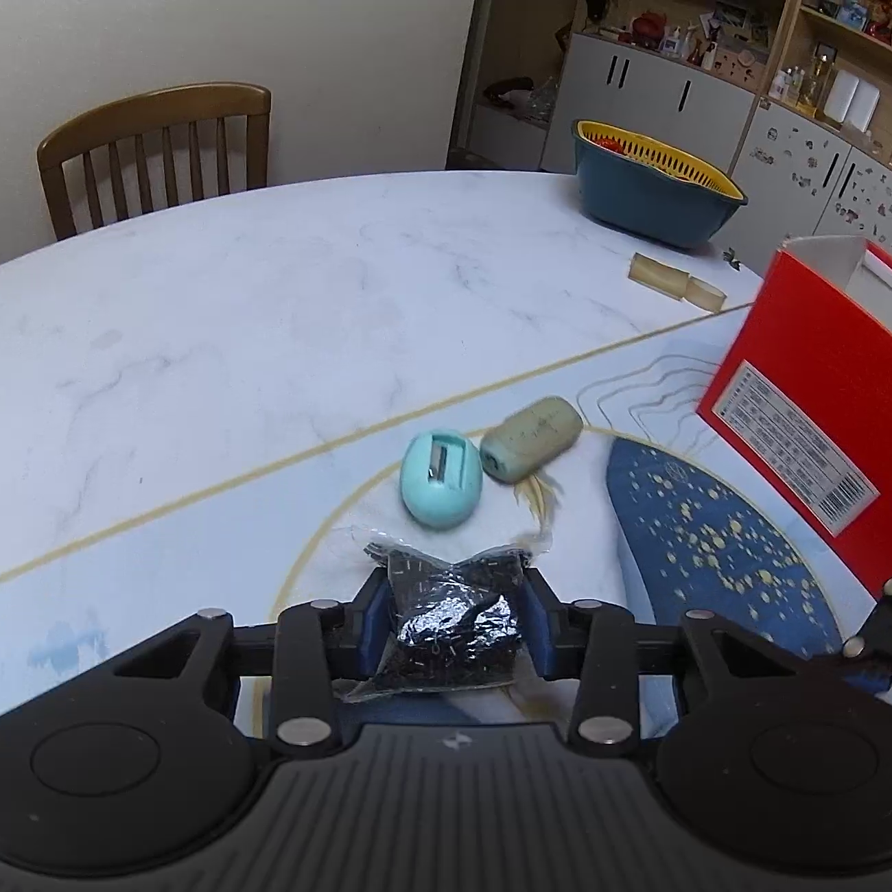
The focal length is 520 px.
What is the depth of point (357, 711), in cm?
13.8
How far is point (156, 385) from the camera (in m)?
0.219
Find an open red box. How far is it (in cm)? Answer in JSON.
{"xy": [873, 426], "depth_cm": 18.2}
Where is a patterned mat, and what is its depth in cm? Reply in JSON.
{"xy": [702, 522], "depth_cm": 21.8}
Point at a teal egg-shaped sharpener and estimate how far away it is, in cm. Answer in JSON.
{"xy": [441, 481], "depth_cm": 18.5}
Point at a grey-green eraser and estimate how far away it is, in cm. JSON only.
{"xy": [534, 440], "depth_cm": 21.3}
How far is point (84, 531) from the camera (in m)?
0.163
